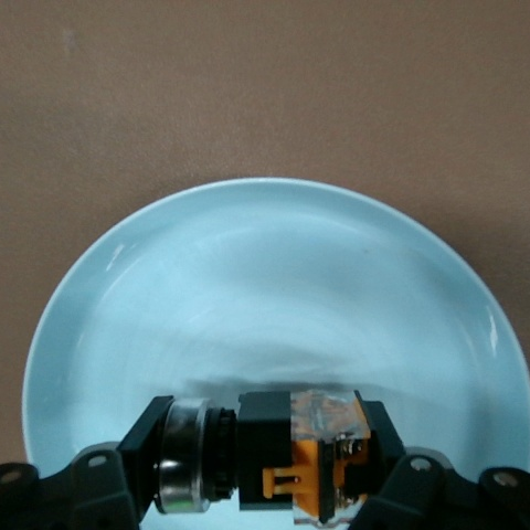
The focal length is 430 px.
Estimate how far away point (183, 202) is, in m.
0.14
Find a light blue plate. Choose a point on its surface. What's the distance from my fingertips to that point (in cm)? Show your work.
Where the fingertips would meet: pixel (268, 431), depth: about 16.4 cm
Light blue plate: pixel (233, 287), depth: about 15.5 cm
Forward = object depth - fingertip depth = 15.5 - 16.4 = -0.9 cm
Right of the fingertips: about -1.2 cm
Down from the fingertips: about -5.6 cm
Straight-line distance = sqrt(forward^2 + right^2 + down^2) = sqrt((-0.9)^2 + (-1.2)^2 + (-5.6)^2) = 5.8 cm
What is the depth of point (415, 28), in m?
0.15
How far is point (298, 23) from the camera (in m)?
0.15
